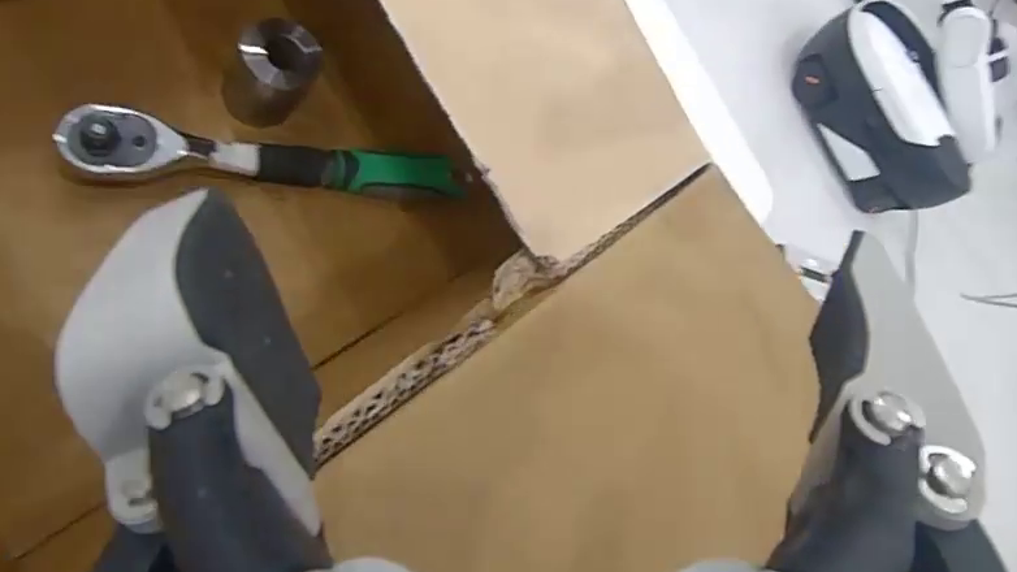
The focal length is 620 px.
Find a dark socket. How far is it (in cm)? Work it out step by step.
Pixel: (273, 73)
Edge pixels: (253, 126), (293, 20)
Apparent span = √((293 - 253)² + (126 - 20)²) = 113 px
Real span ≈ 5.7 cm
Distance from the camera = focal length × real span / apparent span = 620 × 5.7 / 113 = 31.3 cm
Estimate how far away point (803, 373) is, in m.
0.274
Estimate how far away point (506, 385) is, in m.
0.191
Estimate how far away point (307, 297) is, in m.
0.312
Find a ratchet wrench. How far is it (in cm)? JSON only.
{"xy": [219, 156], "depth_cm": 29.6}
